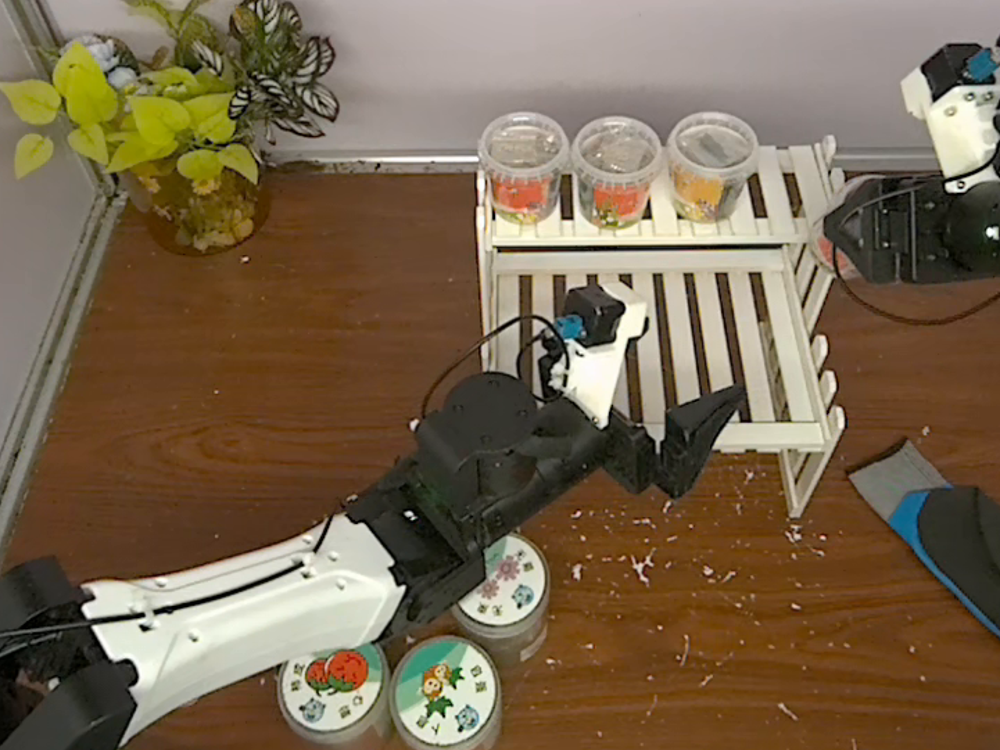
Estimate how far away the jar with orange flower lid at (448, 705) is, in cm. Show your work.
Edges: (391, 705), (504, 705)
Physical size ≈ 8.5 cm
Size in the image = 504 − 391 = 113 px
Focal length ≈ 1000 px
Depth = focal length × physical size ÷ size in the image = 1000 × 8.5 ÷ 113 = 75.2 cm
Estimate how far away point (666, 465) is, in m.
0.672
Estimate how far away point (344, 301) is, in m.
1.119
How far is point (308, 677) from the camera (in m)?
0.768
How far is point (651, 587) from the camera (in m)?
0.897
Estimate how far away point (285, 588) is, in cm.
53.5
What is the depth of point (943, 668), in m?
0.857
